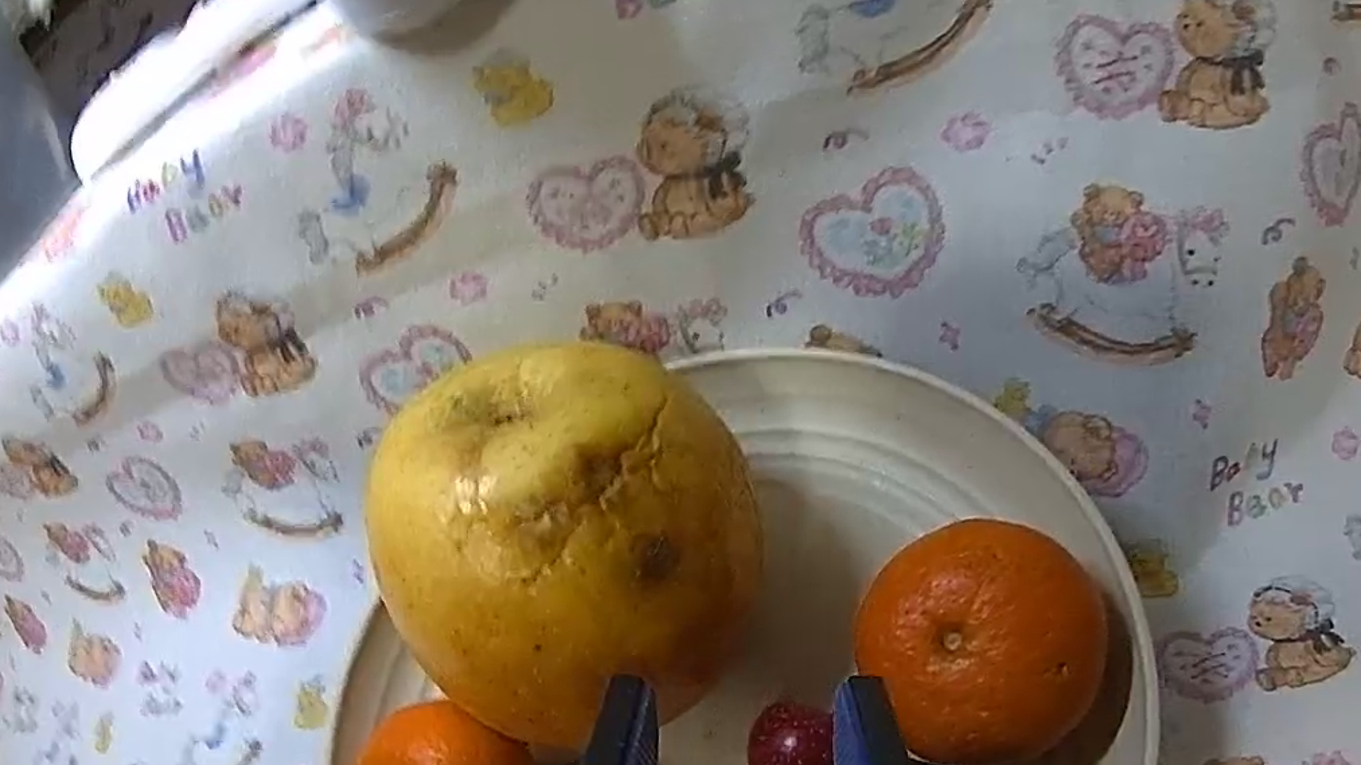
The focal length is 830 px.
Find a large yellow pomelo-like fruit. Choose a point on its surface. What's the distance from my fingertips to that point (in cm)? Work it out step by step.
Where the fingertips would meet: pixel (753, 712), depth ≈ 12.9 cm
Large yellow pomelo-like fruit: pixel (562, 529), depth ≈ 14.2 cm
Forward = object depth − fingertip depth = 14.2 − 12.9 = 1.3 cm
Right of the fingertips ≈ -3.3 cm
Down from the fingertips ≈ -2.9 cm
Total distance = √(forward² + right² + down²) = √(1.3² + (-3.3)² + (-2.9)²) = 4.6 cm
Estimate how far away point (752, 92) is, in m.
0.172
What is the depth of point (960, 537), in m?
0.154
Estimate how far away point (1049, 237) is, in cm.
18.5
